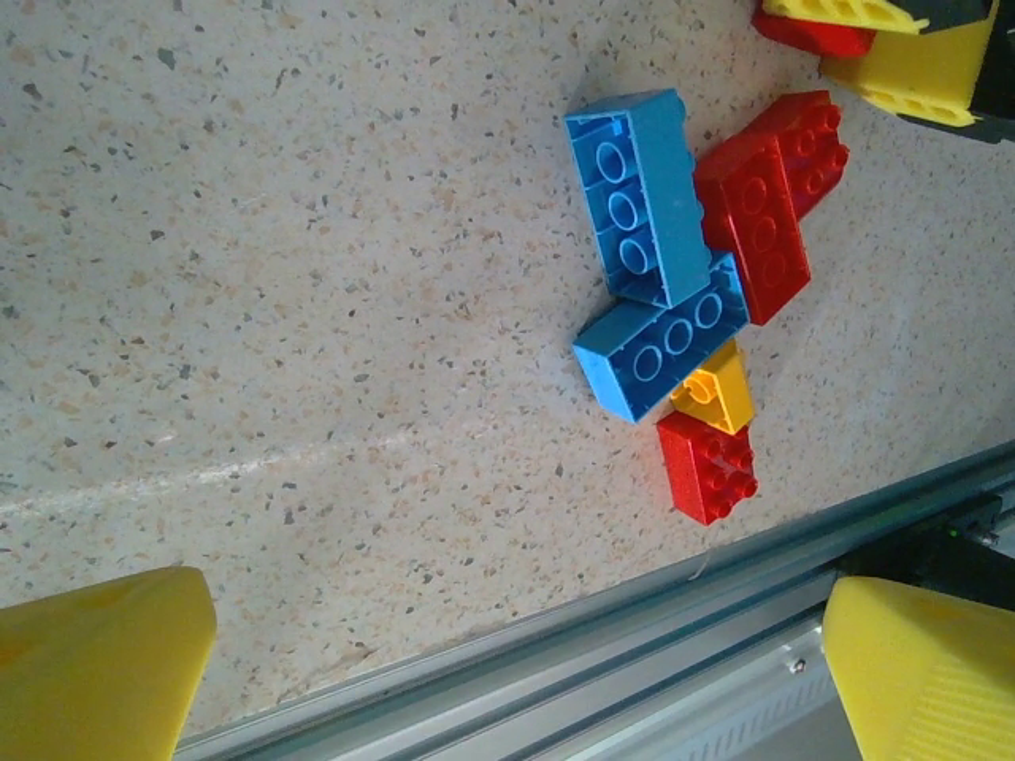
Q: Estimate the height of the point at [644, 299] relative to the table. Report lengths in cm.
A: It's 2 cm up.
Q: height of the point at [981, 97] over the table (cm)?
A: It's 6 cm up.
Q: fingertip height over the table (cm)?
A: I'd estimate 11 cm.
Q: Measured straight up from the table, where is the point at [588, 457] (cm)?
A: It's 0 cm up.
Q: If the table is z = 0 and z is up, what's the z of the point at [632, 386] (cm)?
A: It's 2 cm up.
